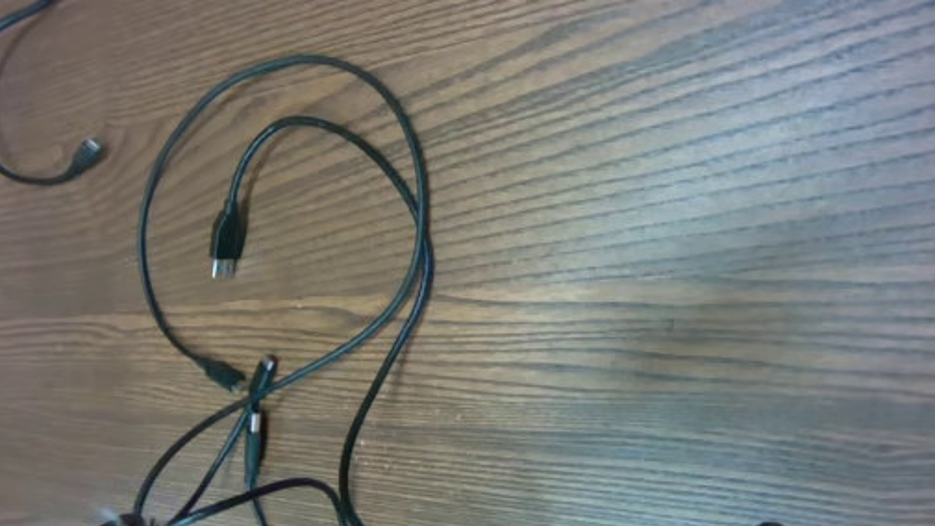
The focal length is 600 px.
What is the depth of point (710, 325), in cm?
26.4
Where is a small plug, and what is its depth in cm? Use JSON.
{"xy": [230, 221], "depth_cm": 35.4}
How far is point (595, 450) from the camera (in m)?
0.292
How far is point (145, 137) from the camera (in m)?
0.389
